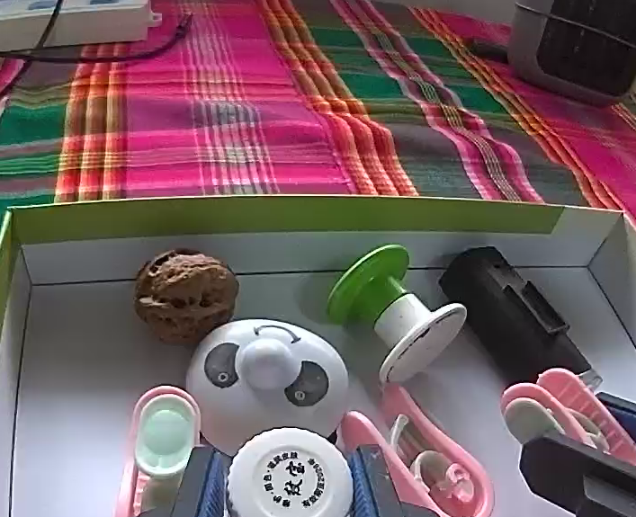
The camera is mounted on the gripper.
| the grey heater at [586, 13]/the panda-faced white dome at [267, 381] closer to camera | the panda-faced white dome |
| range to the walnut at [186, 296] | 153 mm |
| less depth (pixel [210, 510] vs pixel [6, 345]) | pixel [210, 510] |
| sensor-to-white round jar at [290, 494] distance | 105 mm |
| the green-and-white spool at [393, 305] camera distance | 162 mm |
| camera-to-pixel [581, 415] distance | 143 mm |
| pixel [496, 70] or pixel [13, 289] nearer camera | pixel [13, 289] |
